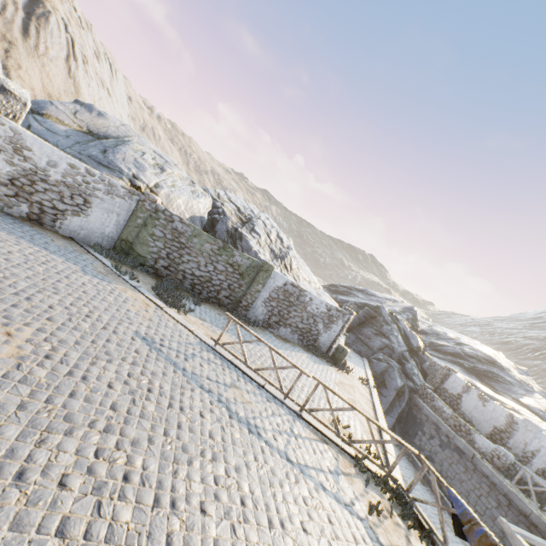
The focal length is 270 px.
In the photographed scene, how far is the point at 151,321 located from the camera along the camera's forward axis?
8695mm

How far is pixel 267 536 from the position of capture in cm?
438

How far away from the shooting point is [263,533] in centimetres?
438

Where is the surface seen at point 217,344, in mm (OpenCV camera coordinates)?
(-1924, 2452, 9398)

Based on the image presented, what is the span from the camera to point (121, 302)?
8.73 metres

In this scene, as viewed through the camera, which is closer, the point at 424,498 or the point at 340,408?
the point at 340,408

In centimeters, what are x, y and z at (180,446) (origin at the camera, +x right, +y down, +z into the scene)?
(-170, 319, 502)

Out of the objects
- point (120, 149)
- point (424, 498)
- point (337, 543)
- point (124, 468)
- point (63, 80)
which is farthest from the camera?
point (63, 80)

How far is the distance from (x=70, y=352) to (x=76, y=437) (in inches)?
81.4

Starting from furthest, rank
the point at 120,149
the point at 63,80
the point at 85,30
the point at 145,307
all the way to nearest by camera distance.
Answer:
the point at 85,30
the point at 63,80
the point at 120,149
the point at 145,307

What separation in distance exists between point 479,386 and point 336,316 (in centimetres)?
1795

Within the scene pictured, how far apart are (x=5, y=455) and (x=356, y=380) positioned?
15.0 meters

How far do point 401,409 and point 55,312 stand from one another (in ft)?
72.2

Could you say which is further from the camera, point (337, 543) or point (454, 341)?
point (454, 341)

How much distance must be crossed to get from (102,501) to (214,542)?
5.43 ft

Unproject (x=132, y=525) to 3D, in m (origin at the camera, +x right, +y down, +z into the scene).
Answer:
(-1.81, 3.26, 3.53)

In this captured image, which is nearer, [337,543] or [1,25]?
[337,543]

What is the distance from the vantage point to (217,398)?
6.92 m

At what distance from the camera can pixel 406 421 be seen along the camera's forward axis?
20.2 metres

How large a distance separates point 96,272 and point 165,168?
27.3 ft

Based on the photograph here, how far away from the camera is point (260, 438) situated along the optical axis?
6.47m

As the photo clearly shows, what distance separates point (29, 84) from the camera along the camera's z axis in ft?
80.2

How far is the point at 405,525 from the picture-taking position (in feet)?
21.2
